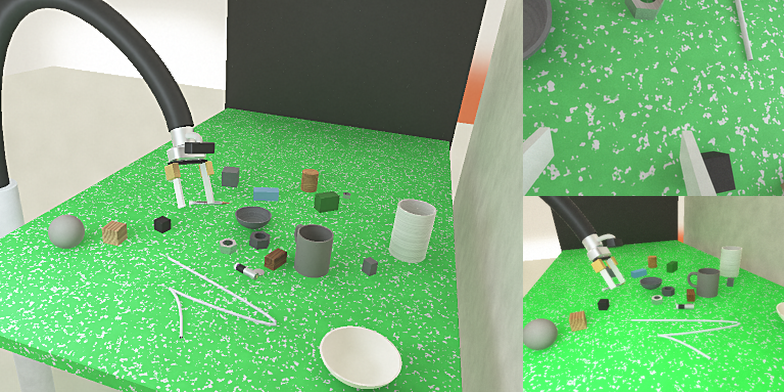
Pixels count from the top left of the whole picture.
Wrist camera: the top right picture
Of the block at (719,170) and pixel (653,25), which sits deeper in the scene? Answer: Probably pixel (653,25).
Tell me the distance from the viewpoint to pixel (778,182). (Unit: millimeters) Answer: Depth: 180 mm.
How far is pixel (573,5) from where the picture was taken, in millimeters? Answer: Estimated at 169 mm.
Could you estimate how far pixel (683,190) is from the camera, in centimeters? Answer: It's roughly 16.1 cm from the lens.
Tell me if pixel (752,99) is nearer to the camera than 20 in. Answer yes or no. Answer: yes
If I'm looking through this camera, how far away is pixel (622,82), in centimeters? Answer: I'd estimate 16.6 cm.
